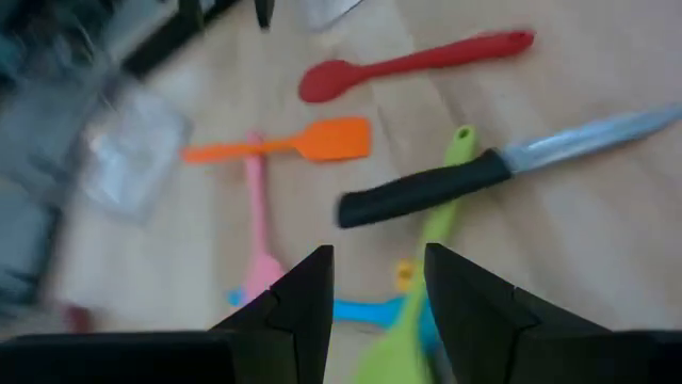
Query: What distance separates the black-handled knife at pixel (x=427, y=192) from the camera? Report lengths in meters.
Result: Roughly 0.19 meters from the viewpoint.
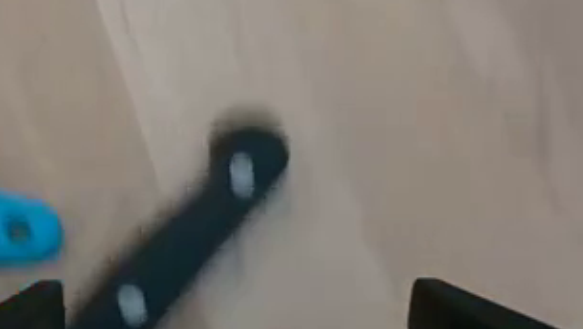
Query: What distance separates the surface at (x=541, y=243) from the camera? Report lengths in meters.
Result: Roughly 0.18 meters from the viewpoint.
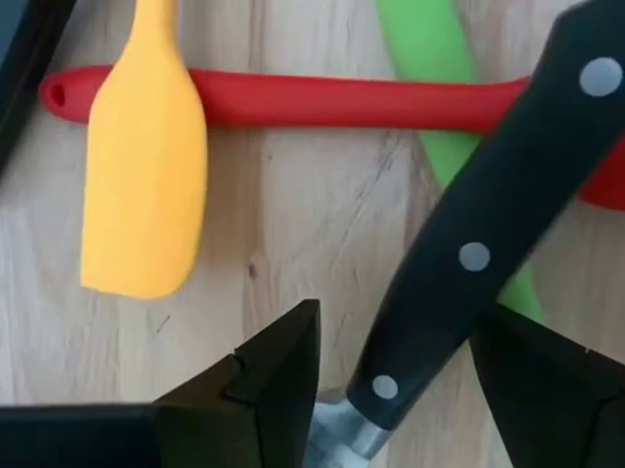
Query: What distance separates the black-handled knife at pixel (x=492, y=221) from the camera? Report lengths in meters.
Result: Roughly 0.07 meters from the viewpoint.
